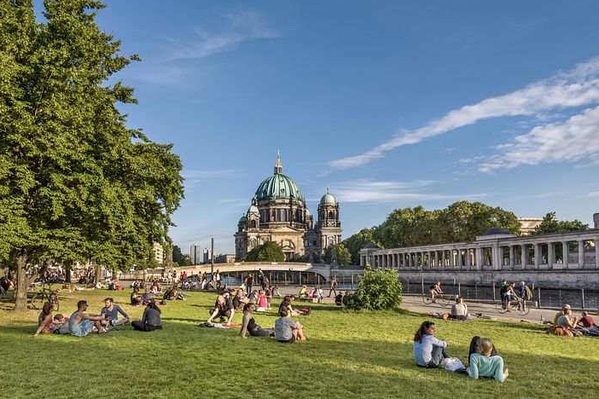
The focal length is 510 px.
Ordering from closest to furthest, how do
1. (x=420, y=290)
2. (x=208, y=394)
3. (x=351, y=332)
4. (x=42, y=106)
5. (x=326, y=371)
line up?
(x=208, y=394) → (x=326, y=371) → (x=351, y=332) → (x=42, y=106) → (x=420, y=290)

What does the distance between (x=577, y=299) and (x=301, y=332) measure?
1741 inches

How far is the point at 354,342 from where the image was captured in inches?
603

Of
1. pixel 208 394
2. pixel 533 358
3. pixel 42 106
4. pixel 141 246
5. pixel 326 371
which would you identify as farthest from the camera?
pixel 141 246

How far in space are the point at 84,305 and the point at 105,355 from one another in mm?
3494

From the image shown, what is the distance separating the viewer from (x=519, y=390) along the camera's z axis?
9720 millimetres

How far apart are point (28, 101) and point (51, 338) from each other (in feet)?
35.1

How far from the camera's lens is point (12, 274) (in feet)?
134

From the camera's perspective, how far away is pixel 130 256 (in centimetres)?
2560

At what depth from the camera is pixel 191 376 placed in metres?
10.4

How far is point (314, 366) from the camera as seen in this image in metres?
11.6

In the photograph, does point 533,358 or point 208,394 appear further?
point 533,358

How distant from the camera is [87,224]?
23.3 meters

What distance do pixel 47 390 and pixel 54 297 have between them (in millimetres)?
16488

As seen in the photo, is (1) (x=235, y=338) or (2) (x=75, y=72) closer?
(1) (x=235, y=338)

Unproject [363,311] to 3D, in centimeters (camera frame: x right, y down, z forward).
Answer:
(305, 539, 2466)

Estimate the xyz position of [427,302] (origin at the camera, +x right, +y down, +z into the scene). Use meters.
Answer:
(8.34, 6.72, 33.61)

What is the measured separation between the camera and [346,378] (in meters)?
10.4

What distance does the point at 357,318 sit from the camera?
882 inches

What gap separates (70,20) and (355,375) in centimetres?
1977

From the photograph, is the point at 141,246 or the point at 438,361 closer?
the point at 438,361

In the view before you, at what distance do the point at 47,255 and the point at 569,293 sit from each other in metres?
55.5

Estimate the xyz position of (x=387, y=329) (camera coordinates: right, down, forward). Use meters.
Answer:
(3.21, 4.74, 18.70)
